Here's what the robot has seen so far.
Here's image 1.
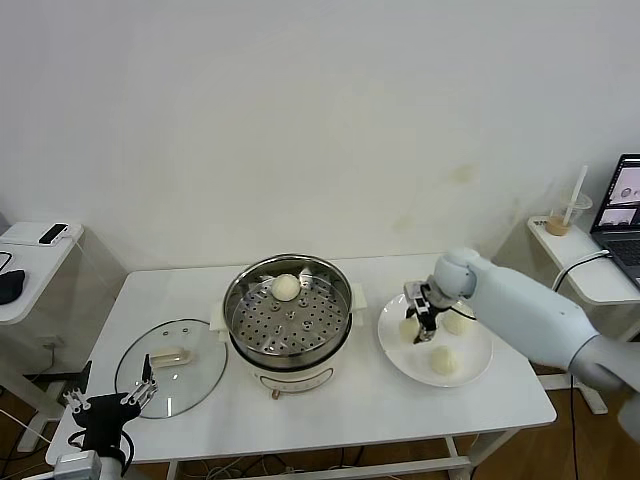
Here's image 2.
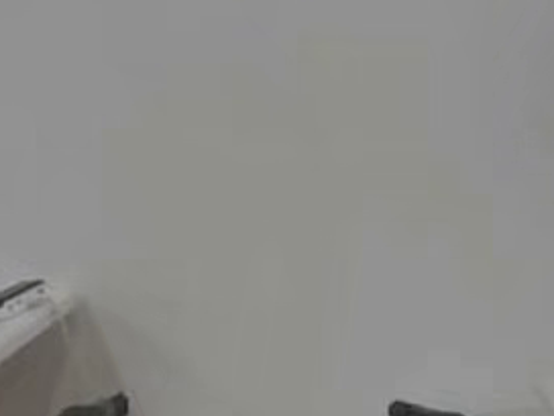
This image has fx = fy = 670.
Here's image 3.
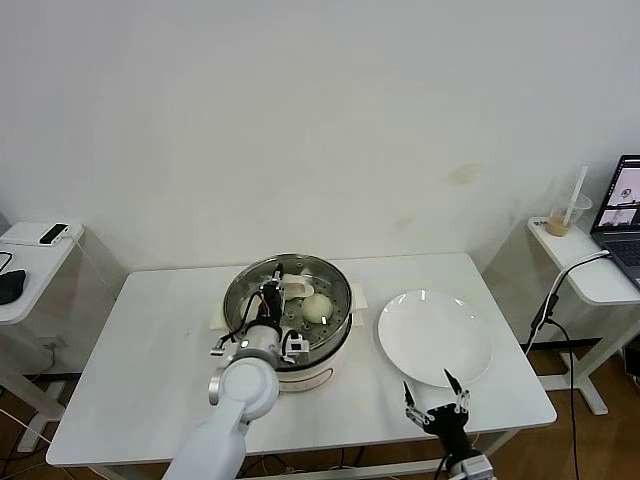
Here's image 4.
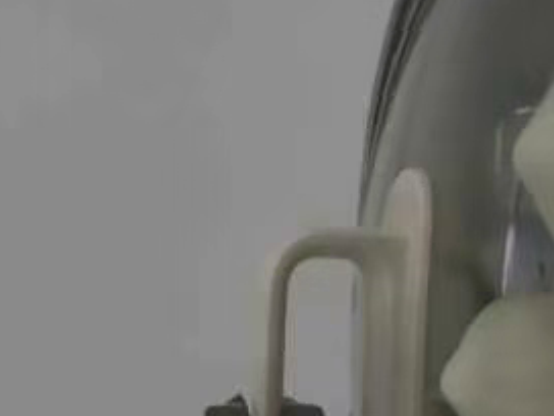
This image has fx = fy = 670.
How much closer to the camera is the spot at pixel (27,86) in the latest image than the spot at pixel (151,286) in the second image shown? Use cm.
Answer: 27.1 cm
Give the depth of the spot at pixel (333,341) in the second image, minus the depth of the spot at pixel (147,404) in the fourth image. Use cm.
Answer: 23.1 cm
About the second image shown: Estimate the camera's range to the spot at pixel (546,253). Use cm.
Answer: approximately 69.3 cm
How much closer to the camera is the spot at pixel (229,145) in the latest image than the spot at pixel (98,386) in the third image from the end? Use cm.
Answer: 27.4 cm
